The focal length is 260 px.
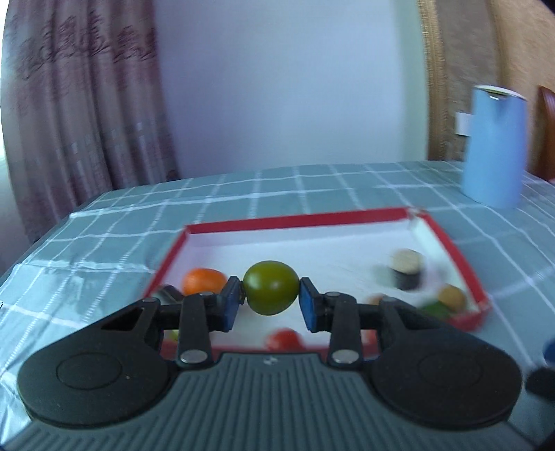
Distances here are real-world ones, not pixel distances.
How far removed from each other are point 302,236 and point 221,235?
105 mm

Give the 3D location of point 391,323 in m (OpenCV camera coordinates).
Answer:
(0.040, 0.034, 0.074)

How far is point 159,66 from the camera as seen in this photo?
1.05 meters

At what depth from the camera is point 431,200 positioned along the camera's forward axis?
400 millimetres

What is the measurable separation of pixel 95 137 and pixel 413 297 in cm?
106.7

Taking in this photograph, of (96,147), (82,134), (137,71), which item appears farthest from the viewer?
(137,71)

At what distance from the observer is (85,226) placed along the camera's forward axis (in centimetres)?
44.4

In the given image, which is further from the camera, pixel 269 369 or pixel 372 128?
pixel 372 128

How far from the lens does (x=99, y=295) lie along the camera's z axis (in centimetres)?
25.8

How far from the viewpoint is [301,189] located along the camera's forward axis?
48.4 centimetres

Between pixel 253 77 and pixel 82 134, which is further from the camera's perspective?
pixel 253 77

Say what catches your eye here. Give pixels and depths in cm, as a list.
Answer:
- green tomato (271,292): 12.9 cm
- red tray (295,219): 32.5 cm

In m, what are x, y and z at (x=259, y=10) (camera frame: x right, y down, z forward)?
(-0.047, -0.902, 0.838)

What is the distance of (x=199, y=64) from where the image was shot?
3.321 feet

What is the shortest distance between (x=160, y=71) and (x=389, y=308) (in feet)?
4.56

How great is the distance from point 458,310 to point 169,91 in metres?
1.36

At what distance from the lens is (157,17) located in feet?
3.00

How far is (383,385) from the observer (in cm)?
4.6
